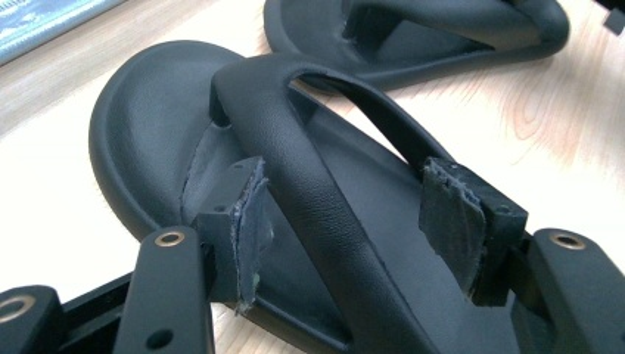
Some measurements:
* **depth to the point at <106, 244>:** 14.5 cm
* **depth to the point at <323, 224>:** 11.9 cm
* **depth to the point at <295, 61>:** 14.1 cm
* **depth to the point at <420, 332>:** 12.1 cm
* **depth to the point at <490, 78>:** 26.4 cm
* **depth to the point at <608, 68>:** 31.8 cm
